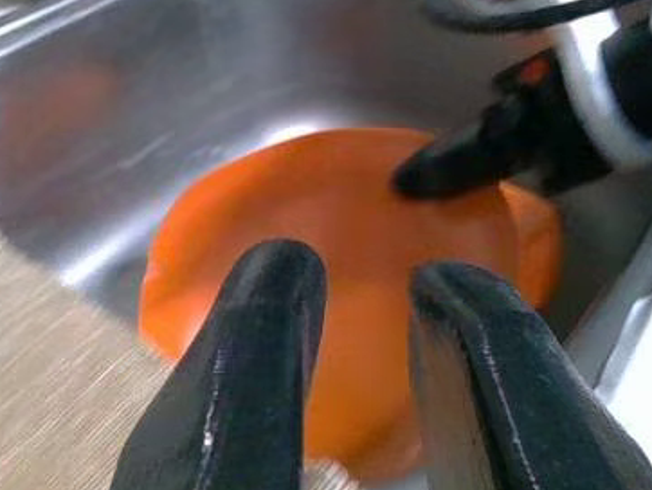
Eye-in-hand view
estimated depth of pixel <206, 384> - 6.8cm.
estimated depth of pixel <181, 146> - 54.6cm.
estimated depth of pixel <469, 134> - 33.3cm.
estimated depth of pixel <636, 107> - 26.6cm.
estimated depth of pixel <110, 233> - 51.0cm.
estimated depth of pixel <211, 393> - 6.7cm.
